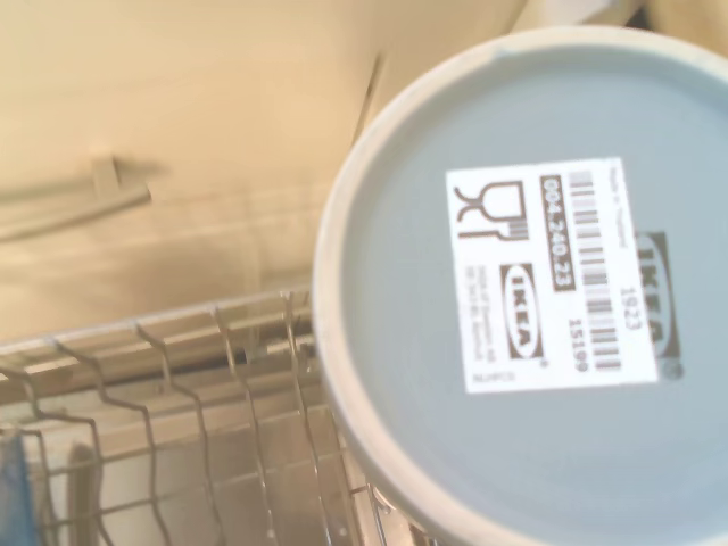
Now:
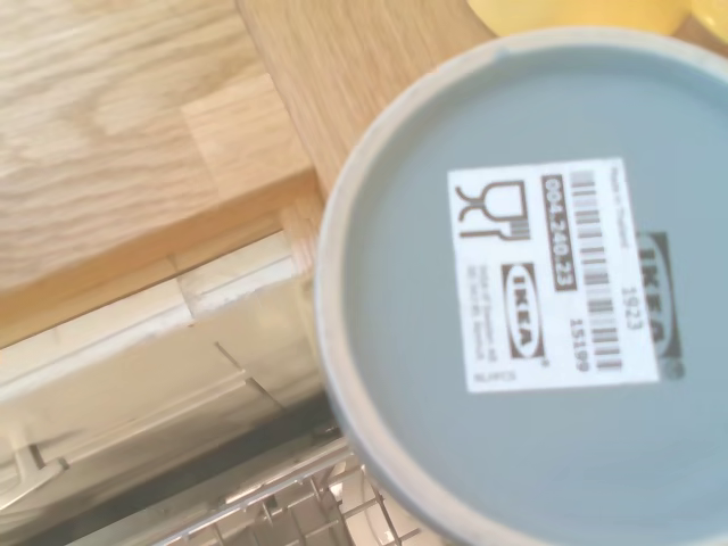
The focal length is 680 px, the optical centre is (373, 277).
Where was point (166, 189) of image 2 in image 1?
out of view
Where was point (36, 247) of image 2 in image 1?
out of view
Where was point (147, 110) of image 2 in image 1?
out of view
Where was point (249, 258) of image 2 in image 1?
out of view
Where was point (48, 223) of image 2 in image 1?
out of view
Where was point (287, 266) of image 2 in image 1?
out of view
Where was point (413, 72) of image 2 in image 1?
out of view
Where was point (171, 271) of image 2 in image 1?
out of view
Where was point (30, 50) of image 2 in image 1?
out of view
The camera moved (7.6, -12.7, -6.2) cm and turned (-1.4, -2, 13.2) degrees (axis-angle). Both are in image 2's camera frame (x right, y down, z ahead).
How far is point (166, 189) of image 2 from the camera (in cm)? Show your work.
Same point in image 1: out of view, so can't triangulate
Estimated depth ~ 26.3 cm
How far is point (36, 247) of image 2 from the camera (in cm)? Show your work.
Same point in image 1: out of view, so can't triangulate
Estimated depth ~ 25.2 cm
